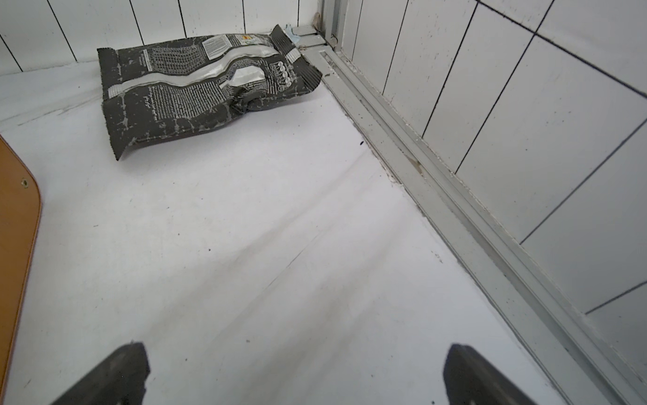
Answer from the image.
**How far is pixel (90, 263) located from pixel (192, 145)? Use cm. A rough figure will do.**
roughly 11 cm

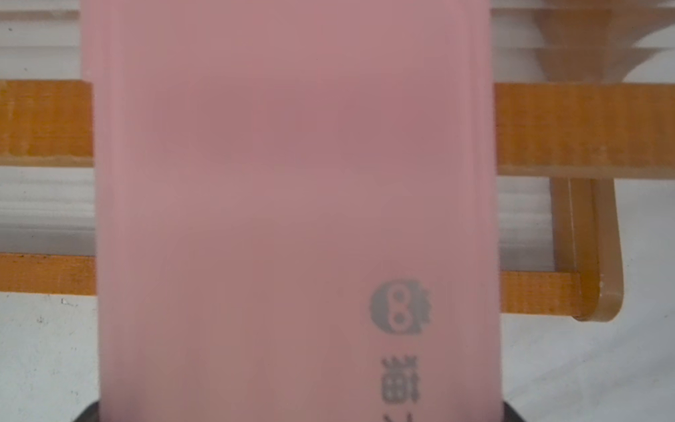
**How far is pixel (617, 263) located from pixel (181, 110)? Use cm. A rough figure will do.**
roughly 22 cm

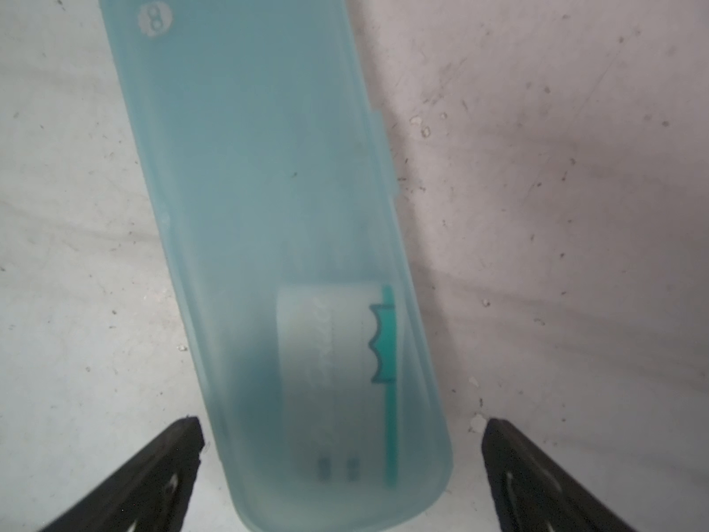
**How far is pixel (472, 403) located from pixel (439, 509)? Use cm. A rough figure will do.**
roughly 4 cm

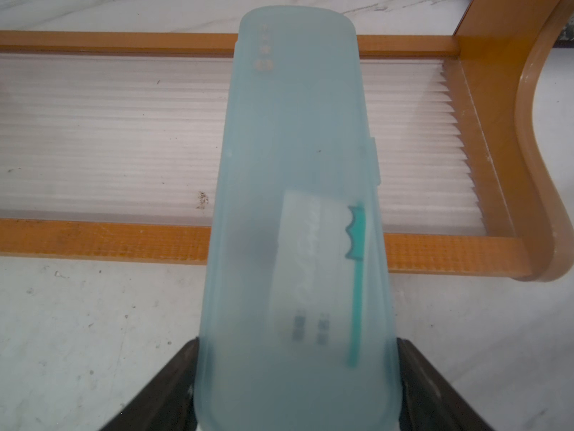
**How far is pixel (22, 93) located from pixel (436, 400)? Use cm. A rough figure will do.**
roughly 33 cm

